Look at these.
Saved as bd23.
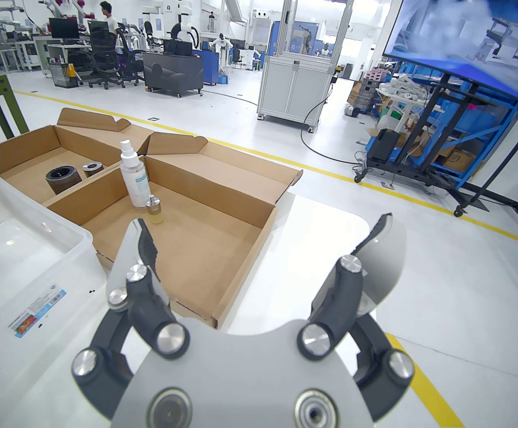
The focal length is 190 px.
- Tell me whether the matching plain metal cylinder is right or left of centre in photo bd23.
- left
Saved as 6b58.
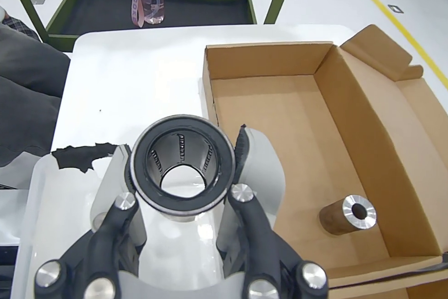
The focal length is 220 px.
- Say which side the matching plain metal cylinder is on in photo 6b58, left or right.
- right
